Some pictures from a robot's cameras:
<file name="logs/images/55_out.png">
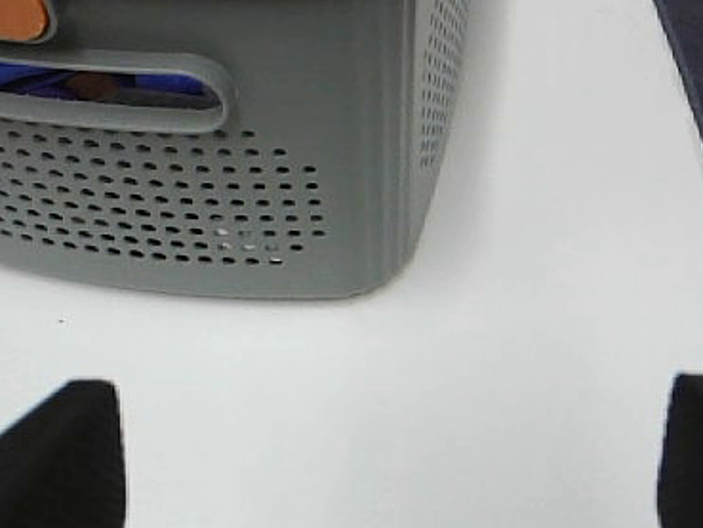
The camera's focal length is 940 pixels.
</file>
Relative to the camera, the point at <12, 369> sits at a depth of 0.427 m.
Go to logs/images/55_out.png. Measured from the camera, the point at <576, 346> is 0.416 m away.
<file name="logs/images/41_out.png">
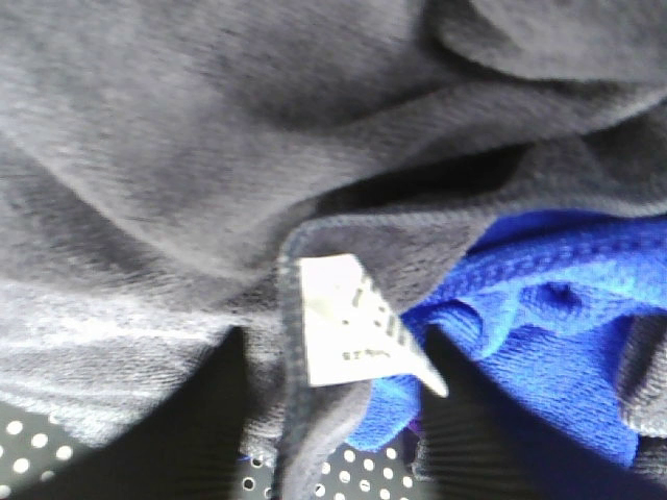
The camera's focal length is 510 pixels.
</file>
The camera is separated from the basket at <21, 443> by 0.196 m.
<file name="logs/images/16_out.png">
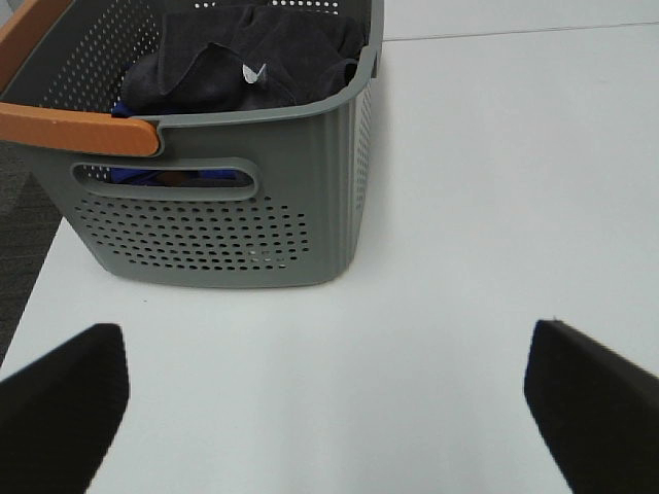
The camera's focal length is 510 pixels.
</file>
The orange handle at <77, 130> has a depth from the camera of 0.294 m.
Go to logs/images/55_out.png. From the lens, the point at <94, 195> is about 0.384 m away.
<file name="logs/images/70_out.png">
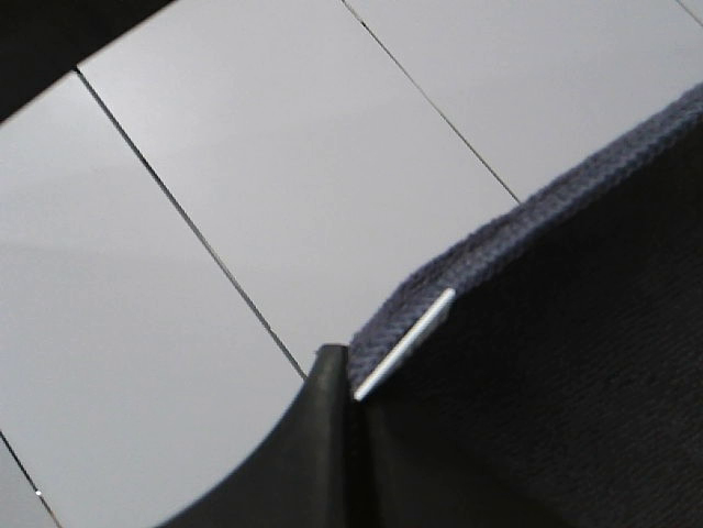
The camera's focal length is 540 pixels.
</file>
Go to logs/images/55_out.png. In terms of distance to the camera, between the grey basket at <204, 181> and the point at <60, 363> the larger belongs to the point at <60, 363>.
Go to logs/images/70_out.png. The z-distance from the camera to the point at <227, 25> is 0.925 m.
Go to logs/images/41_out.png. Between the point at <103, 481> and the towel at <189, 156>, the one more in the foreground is the point at <103, 481>.
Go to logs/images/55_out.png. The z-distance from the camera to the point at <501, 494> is 0.378 m.
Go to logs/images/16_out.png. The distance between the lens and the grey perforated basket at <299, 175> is 0.324 m.
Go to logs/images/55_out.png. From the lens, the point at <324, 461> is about 0.391 m away.
